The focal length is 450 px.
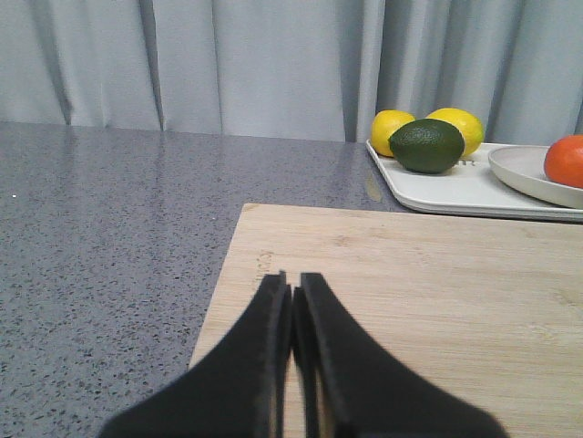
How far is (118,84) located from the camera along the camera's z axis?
2.149 ft

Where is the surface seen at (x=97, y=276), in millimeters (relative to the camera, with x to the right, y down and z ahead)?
(-129, 52, 298)

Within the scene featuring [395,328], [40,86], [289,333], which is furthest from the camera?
[40,86]

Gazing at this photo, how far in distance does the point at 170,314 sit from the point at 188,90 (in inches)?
18.37

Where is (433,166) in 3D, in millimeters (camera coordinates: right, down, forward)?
(167, -38, 531)

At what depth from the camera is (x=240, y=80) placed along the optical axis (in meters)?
0.667

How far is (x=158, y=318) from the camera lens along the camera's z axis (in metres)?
0.259

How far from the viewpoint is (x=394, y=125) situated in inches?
22.99

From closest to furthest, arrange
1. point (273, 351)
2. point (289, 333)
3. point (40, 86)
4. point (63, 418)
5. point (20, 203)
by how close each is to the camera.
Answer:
1. point (273, 351)
2. point (289, 333)
3. point (63, 418)
4. point (20, 203)
5. point (40, 86)

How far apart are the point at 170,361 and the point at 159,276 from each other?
8.5 cm

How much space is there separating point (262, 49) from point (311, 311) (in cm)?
60.4

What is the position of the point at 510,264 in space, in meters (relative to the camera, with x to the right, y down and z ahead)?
(0.154, 0.046, 0.317)

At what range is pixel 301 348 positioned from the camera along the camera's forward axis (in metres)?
0.105

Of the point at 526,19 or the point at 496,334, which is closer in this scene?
the point at 496,334

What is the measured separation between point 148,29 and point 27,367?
0.532 m

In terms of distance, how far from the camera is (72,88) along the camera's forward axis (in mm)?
661

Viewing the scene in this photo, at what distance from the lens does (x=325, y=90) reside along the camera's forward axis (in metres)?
0.673

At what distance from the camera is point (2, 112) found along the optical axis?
67.6cm

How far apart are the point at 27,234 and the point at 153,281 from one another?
128 millimetres

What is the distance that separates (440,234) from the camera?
355 millimetres

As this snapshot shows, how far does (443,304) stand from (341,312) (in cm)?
18.7

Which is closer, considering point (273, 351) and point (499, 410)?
point (273, 351)

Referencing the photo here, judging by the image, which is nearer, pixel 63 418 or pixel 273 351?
pixel 273 351
